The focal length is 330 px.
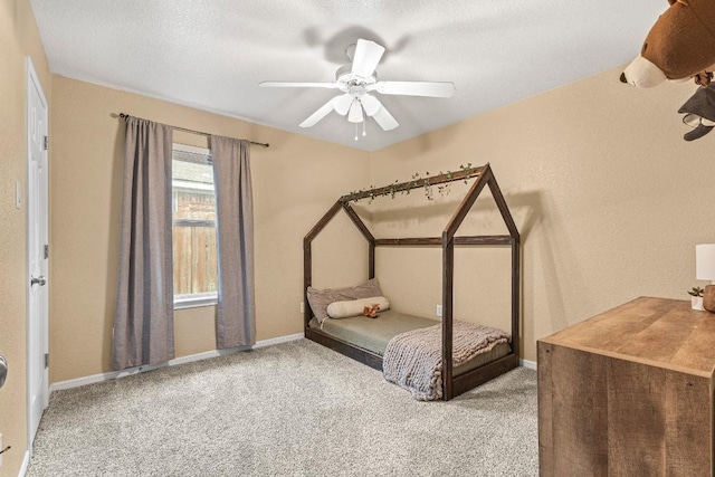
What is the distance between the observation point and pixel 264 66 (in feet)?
8.41

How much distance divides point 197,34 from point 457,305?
331 cm

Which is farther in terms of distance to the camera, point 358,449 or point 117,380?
point 117,380

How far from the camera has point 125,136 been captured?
2.91m

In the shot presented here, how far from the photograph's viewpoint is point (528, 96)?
3061 millimetres

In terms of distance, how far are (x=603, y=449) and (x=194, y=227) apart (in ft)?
11.4

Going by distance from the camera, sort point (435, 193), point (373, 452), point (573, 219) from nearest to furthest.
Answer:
1. point (373, 452)
2. point (573, 219)
3. point (435, 193)

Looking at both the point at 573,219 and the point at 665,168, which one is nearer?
the point at 665,168

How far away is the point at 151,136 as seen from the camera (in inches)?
117

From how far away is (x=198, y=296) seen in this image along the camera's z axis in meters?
3.40

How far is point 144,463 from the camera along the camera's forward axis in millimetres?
1780

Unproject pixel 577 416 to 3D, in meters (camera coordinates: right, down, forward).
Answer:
(0.70, 0.57, 1.06)

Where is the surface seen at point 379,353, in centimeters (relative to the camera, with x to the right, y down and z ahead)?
(20, 104, 302)

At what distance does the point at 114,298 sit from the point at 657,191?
438 cm

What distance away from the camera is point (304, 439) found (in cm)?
198

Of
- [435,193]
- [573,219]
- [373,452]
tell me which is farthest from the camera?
[435,193]

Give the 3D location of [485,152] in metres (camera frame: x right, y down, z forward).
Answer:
(1.32, -0.89, 3.43)

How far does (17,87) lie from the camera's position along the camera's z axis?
1658 mm

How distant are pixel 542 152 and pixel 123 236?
12.3ft

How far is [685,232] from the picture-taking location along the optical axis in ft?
7.50

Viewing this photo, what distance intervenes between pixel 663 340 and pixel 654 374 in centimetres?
37

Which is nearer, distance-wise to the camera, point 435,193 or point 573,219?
point 573,219

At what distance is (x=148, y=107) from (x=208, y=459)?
294cm
